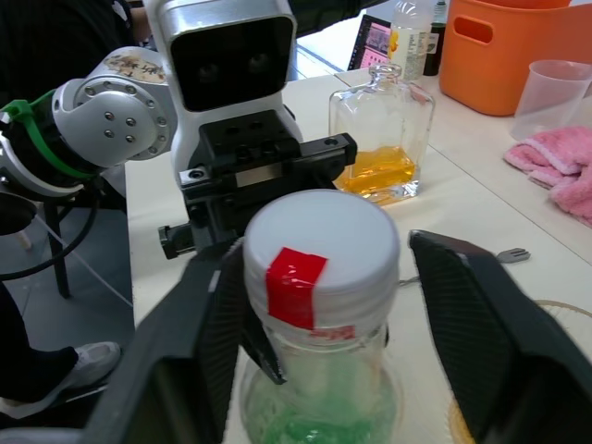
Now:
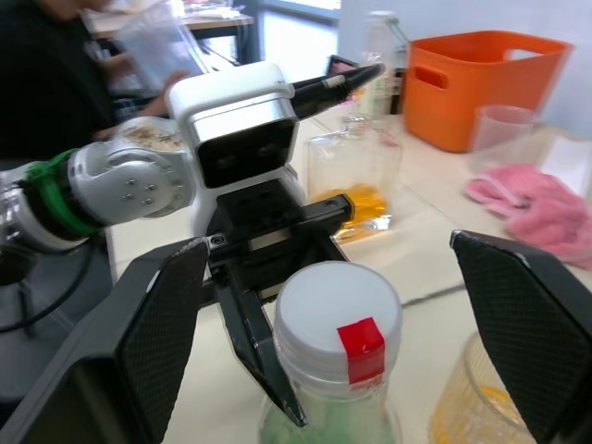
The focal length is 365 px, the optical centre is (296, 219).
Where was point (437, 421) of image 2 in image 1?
hidden
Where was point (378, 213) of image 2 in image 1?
[405, 178]
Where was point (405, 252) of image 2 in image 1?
[433, 221]
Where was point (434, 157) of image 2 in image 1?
[471, 121]
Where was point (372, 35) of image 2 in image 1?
out of view
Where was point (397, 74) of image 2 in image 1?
[433, 29]
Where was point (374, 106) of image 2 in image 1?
[406, 64]
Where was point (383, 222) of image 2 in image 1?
[410, 188]
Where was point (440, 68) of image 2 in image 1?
[484, 19]
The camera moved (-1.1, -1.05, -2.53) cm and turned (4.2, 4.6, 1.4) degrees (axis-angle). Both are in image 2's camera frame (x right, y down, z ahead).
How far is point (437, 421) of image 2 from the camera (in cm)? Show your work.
In image 1: hidden, so can't triangulate
Depth ≈ 24.3 cm
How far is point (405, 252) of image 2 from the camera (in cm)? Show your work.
In image 1: (433, 221)
Lens distortion: small
With the camera's turn undone = (433, 221) rotated by (-4.2, -4.6, -1.4) degrees = (401, 244)
Disparity in y = 244 − 252 = -8 px, too small to triangulate
Depth ≈ 40.6 cm
